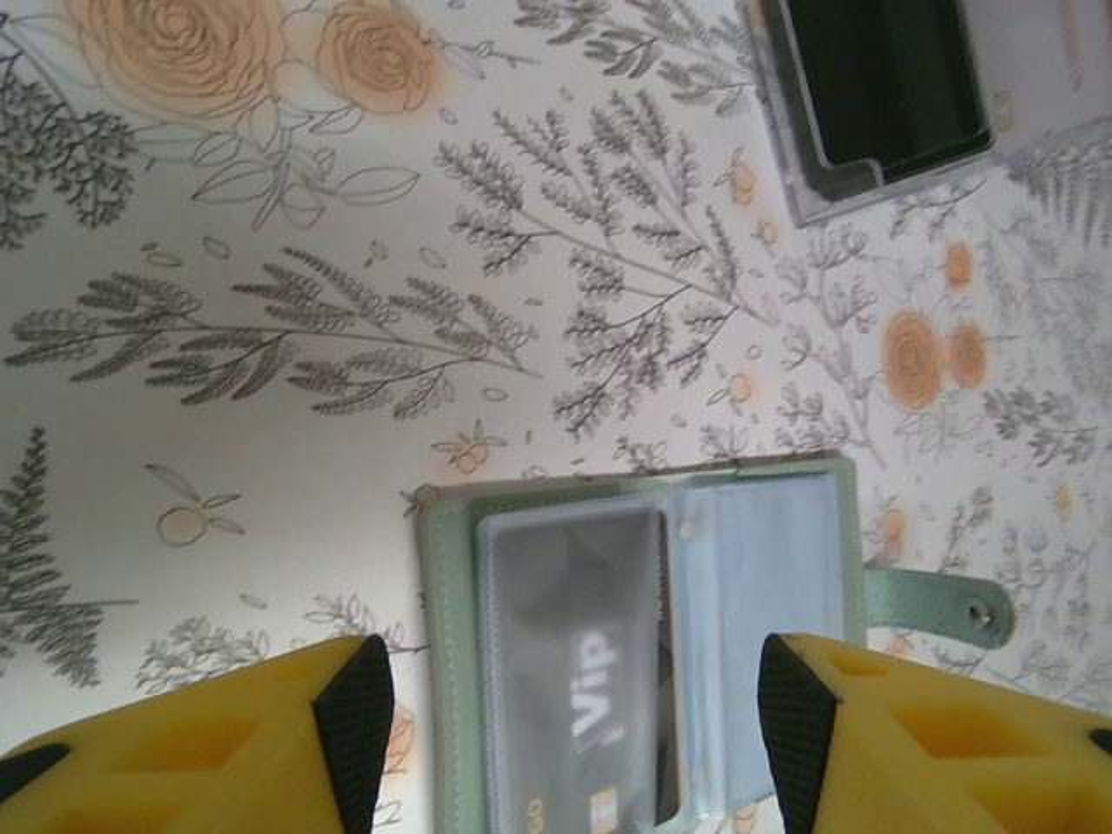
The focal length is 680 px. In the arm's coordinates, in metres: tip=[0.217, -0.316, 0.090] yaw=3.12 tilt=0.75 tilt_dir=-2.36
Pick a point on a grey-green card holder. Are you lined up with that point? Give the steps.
Grey-green card holder: at (456, 661)
Where the gripper would land, going straight down: (396, 582)
Gap right in the image ≈ 0.011 m
Gap up in the image ≈ -0.018 m
Image right, in the arm's axes = (cos(yaw), sin(yaw)) = (cos(3.12), sin(3.12)) = (-1.000, 0.022)
Image up, in the arm's axes = (-sin(yaw), cos(yaw)) = (-0.022, -1.000)
Move = gap right · image right + gap up · image up = 0.011 · (-1.000, 0.022) + (-0.018) · (-0.022, -1.000) = (-0.011, 0.018) m
Goal = tip + move = (0.217, -0.316) + (-0.011, 0.018) = (0.206, -0.298) m
Distance to move = √((-0.011)² + 0.018²) = 0.021 m
Lined up (within 0.02 m)? 0.021 ≥ 0.02, so no
